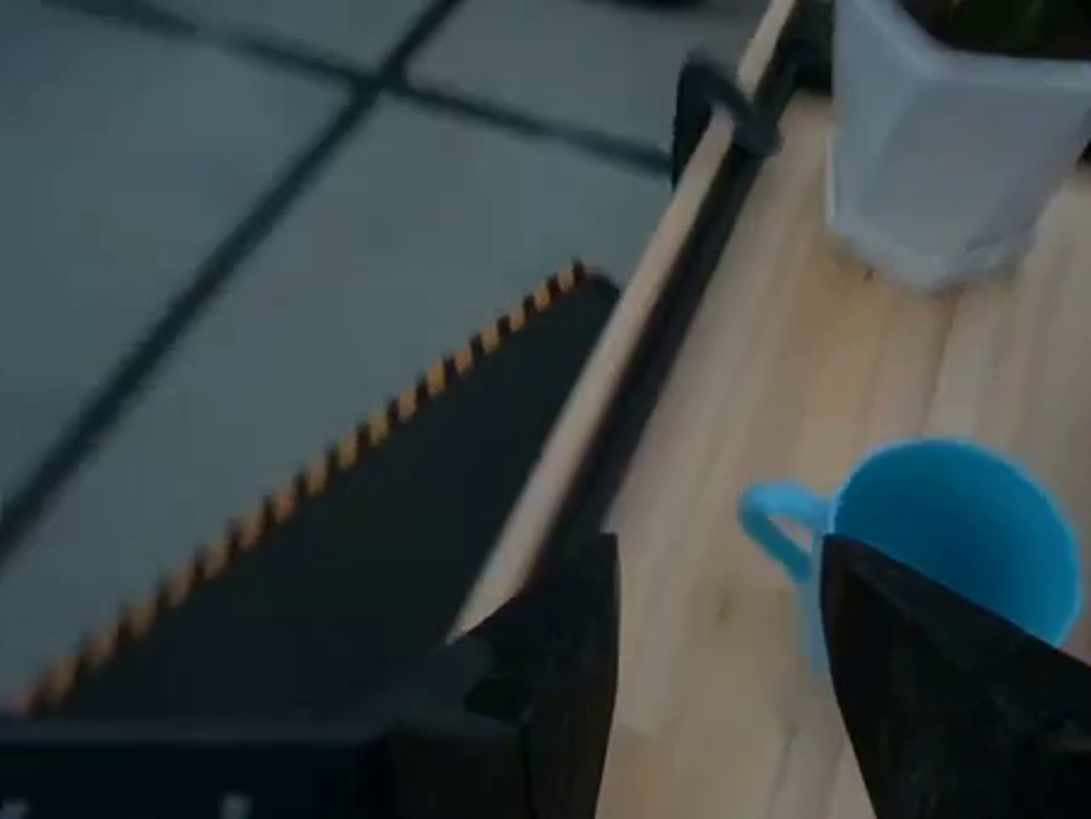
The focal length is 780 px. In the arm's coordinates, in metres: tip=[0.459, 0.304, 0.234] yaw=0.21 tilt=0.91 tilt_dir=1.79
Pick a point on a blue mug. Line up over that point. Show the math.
Blue mug: pixel (938, 502)
Going straight down, the gripper lands at: (702, 801)
Gap right in the picture ≈ 0.089 m
Gap up in the picture ≈ 0.092 m
Picture right, in the arm's axes = (cos(yaw), sin(yaw)) = (cos(0.21), sin(0.21)) = (0.978, 0.208)
Picture up, in the arm's axes = (-sin(yaw), cos(yaw)) = (-0.208, 0.978)
Move = gap right × picture right + gap up × picture up = 0.089 × (0.978, 0.208) + 0.092 × (-0.208, 0.978) = (0.068, 0.108) m
Goal = tip + move = (0.459, 0.304) + (0.068, 0.108) = (0.527, 0.412) m
Distance to move = √(0.068² + 0.108²) = 0.128 m
Lined up already (within 0.02 m)? 0.128 ≥ 0.02, so no
